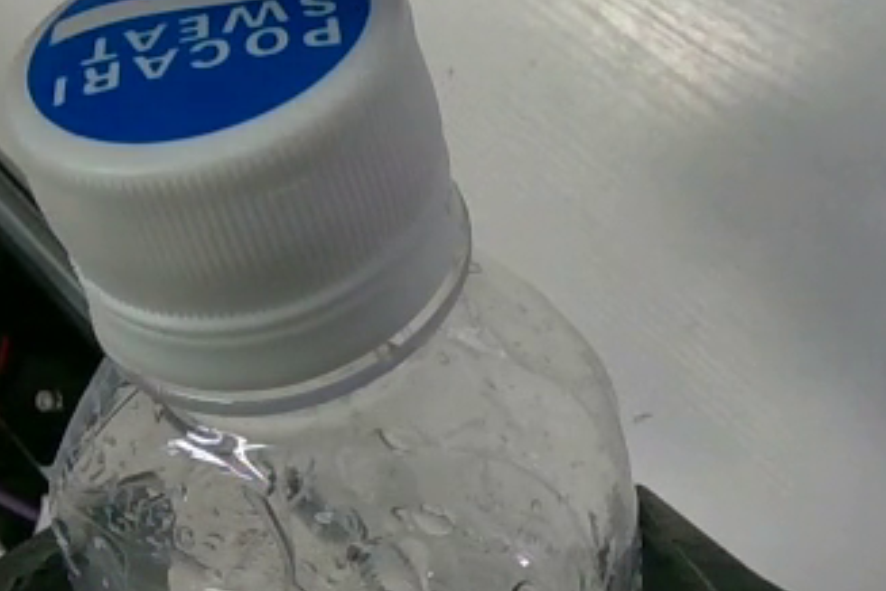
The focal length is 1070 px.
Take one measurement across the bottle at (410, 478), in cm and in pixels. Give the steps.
Physical size: about 6.4 cm
Edges: (56, 514), (625, 457)
Apparent size = sqrt((625 - 56)^2 + (514 - 457)^2) = 572 px
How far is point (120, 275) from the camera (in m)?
0.089
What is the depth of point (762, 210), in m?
0.342
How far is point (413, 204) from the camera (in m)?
0.091
